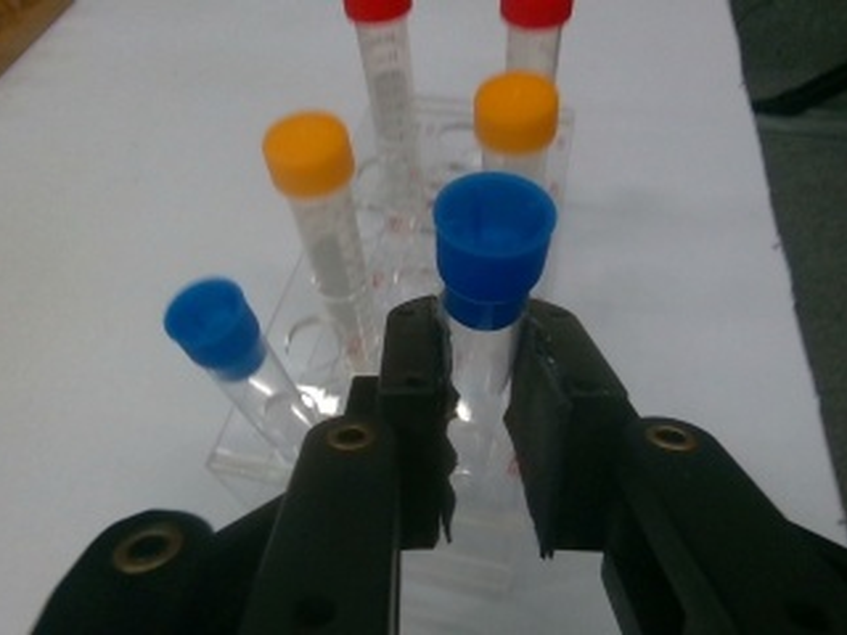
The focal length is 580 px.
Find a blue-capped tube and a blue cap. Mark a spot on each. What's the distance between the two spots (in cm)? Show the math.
Blue-capped tube: pixel (213, 326), depth ≈ 11.2 cm
Blue cap: pixel (493, 207), depth ≈ 7.2 cm
Difference across the image ≈ 5.2 cm
Depth difference = 11.2 − 7.2 = 4.0 cm
Straight-line distance = √(difference across the image² + depth difference²) = √(5.2² + 4.0²) = 6.6 cm
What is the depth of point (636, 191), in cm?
28.6
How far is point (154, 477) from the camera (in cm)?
21.6
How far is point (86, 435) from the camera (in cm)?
22.8
